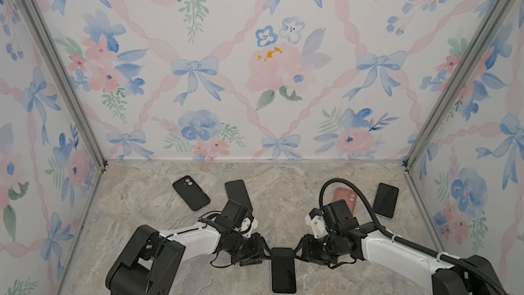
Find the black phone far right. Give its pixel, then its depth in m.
(384, 202), 1.115 m
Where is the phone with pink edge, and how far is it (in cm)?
(233, 188), 115.6 cm
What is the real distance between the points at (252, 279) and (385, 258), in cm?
42.1
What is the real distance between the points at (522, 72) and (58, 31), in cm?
120.9
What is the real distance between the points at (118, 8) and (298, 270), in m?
0.870
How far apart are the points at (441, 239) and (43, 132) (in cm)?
128.3
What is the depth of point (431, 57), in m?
0.950
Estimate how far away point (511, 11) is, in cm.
81.6
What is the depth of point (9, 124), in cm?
77.0
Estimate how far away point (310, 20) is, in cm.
87.6
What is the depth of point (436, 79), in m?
1.006
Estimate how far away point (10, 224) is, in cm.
76.5
